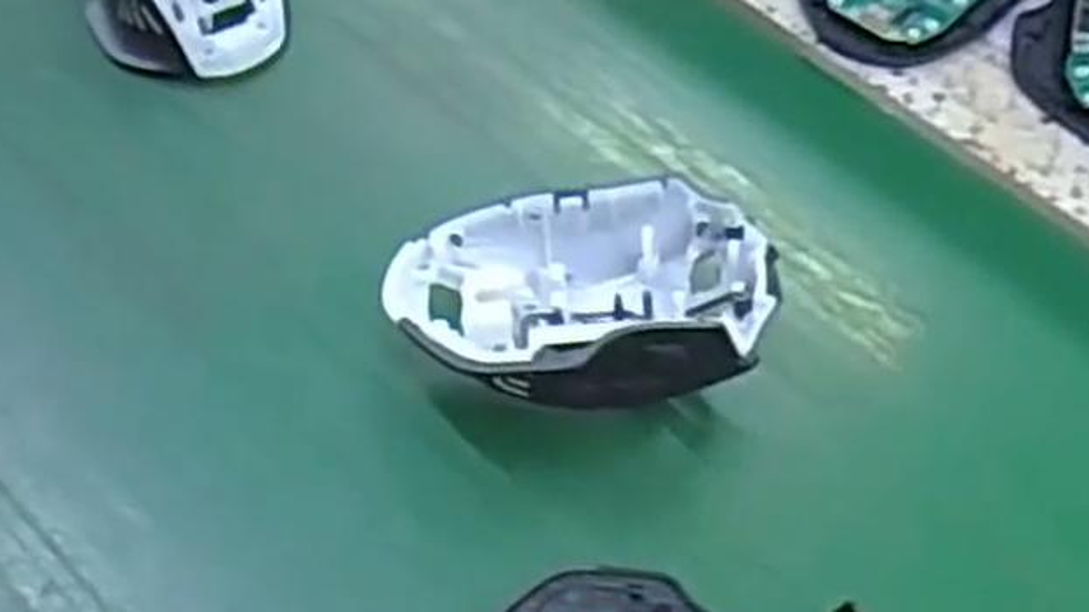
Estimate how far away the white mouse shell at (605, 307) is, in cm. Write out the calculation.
Opposite edges: (382, 310), (777, 258)
Physical size ≈ 12.5 cm
Size in pixels = √((777 − 382)² + (310 − 258)²) = 398 px
Focal length ≈ 1310 px
Distance = focal length × physical size / size in pixels = 1310 × 12.5 / 398 = 41.1 cm
